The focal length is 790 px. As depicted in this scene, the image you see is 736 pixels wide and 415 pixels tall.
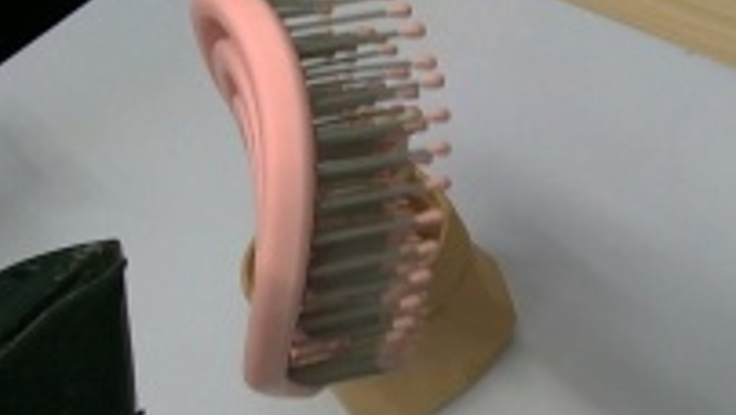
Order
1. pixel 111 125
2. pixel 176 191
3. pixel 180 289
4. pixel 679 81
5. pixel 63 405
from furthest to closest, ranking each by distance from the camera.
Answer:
pixel 111 125 > pixel 176 191 > pixel 180 289 > pixel 679 81 > pixel 63 405

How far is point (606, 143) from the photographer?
0.354 meters

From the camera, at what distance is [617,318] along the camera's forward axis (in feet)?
0.991

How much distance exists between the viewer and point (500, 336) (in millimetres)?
298

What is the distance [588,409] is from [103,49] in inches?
16.27

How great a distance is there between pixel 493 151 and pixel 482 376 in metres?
0.116

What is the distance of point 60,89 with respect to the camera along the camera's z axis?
0.539 m

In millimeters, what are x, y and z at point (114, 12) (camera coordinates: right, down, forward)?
(-177, -138, 576)

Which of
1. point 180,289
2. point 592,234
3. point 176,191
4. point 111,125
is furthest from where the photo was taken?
point 111,125

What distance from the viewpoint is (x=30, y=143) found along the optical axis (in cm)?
51.1

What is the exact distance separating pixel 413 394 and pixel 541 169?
12.7 centimetres

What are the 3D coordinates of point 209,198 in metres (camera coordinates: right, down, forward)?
(-0.082, -0.005, 0.425)

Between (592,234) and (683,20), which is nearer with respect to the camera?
(592,234)

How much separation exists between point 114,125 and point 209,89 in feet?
0.207

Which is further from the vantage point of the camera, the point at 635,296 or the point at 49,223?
the point at 49,223

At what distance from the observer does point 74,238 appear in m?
0.442

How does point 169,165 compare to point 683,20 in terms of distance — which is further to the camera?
point 169,165

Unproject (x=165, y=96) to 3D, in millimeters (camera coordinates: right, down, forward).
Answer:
(-121, -67, 492)

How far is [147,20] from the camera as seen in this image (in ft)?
1.819

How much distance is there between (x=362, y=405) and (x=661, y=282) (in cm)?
12.6

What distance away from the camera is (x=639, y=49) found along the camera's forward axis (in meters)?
0.381

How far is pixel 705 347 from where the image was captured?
283 millimetres

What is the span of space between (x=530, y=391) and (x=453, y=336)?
0.144ft
